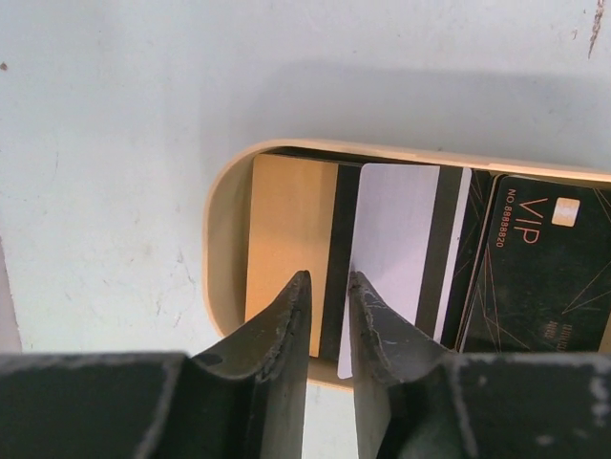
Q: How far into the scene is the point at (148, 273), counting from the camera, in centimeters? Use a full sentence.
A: The point at (148, 273) has a depth from the camera of 24.6 centimeters.
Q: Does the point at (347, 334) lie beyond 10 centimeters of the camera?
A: Yep
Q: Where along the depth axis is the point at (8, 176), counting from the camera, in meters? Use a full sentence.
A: In camera coordinates, the point at (8, 176) has a depth of 0.259 meters.
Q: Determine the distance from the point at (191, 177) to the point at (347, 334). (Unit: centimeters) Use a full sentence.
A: The straight-line distance between the point at (191, 177) and the point at (347, 334) is 11.7 centimeters.
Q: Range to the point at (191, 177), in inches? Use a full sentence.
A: The point at (191, 177) appears at a camera distance of 8.8 inches.
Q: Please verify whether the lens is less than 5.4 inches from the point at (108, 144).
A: Nope
